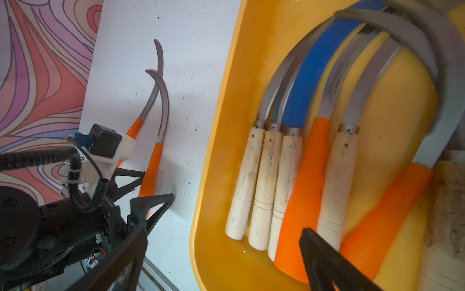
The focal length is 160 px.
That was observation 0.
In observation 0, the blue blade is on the right.
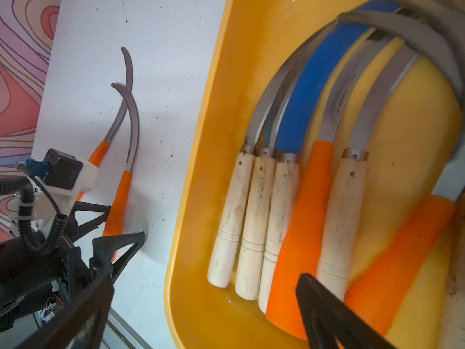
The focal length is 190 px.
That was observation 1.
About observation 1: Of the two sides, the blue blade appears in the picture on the right.
